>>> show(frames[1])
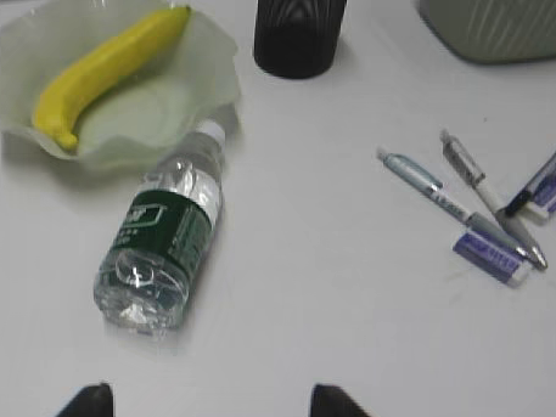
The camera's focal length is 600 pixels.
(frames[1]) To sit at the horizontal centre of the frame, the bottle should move right.
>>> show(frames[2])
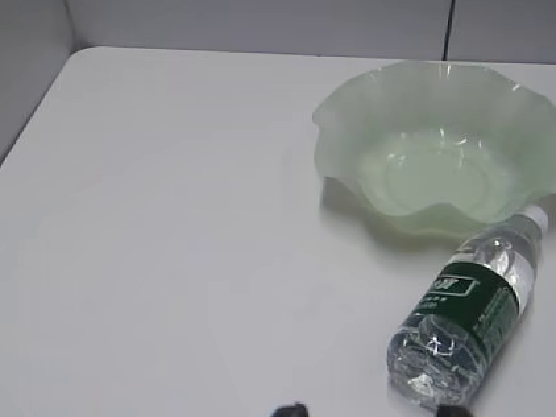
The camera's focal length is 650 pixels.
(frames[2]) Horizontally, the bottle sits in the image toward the right.
